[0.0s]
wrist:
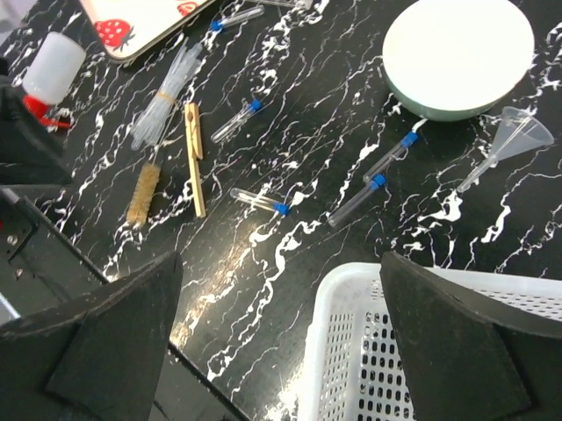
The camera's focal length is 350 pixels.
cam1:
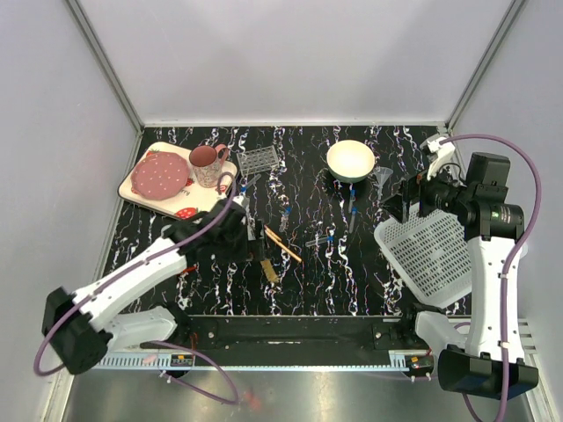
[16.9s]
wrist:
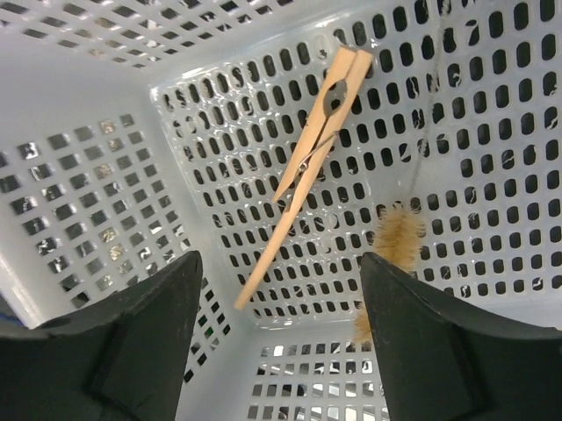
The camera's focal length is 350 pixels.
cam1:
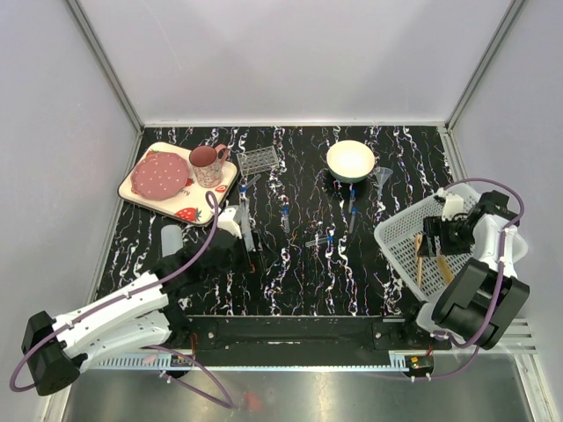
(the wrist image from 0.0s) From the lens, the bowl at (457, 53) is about 41.0 centimeters away.
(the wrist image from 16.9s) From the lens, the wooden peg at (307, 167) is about 18.5 centimeters away.
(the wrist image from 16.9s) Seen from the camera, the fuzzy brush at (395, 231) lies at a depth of 19.9 centimeters.
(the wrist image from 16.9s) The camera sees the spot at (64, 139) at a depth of 16.4 centimeters.
